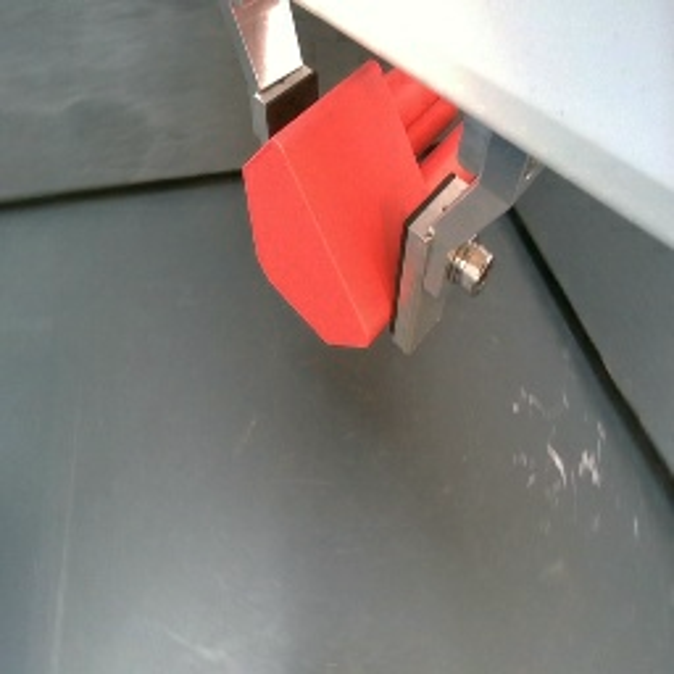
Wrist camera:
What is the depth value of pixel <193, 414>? 19 centimeters.
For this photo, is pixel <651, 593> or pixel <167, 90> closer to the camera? Pixel <651, 593>.
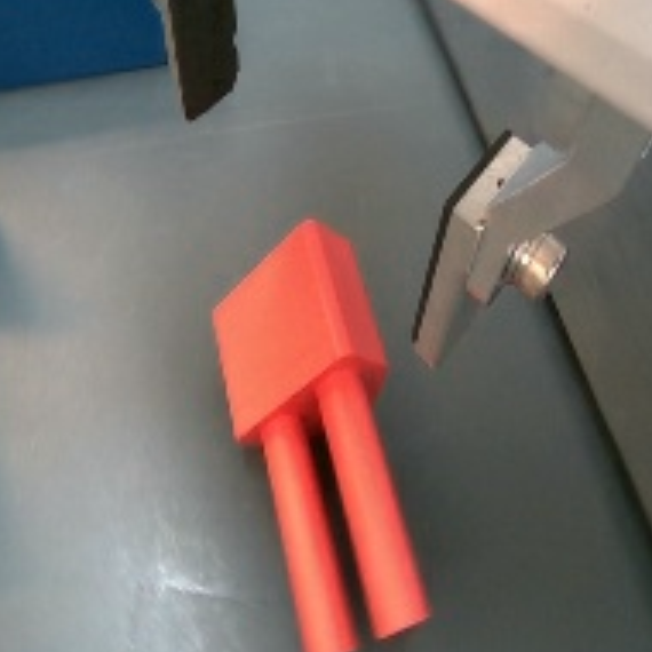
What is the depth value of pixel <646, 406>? 21 centimeters.
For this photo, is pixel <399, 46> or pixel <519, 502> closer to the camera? Pixel <519, 502>.
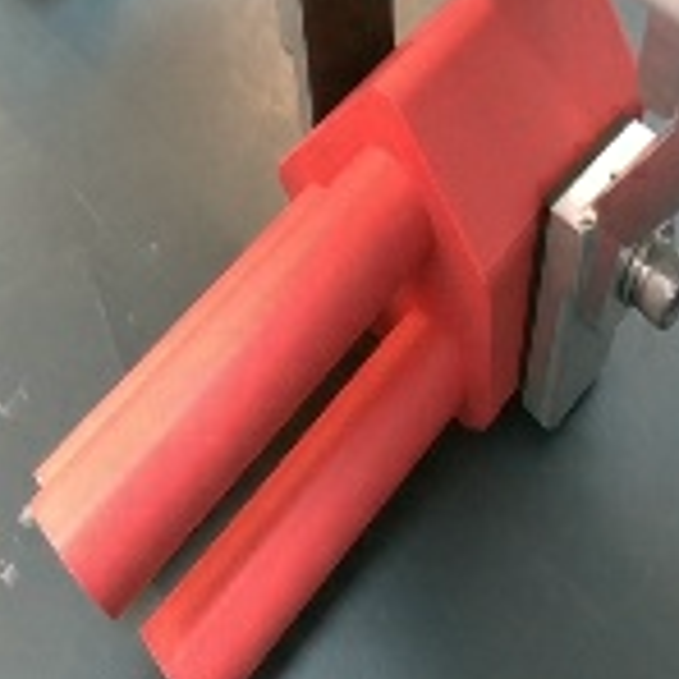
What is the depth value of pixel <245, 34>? 20 centimeters.
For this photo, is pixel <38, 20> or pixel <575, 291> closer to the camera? Pixel <575, 291>.
